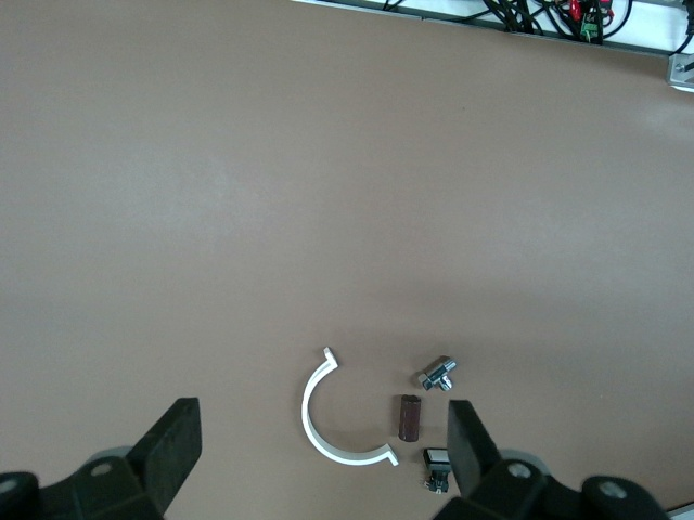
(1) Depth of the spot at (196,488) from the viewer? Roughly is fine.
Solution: 0.62 m
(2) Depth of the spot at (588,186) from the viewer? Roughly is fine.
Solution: 0.63 m
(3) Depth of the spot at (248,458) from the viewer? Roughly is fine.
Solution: 0.62 m
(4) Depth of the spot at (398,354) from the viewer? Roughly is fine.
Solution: 0.63 m
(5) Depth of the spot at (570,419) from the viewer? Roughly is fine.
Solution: 0.65 m
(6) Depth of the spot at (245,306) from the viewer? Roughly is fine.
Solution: 0.61 m
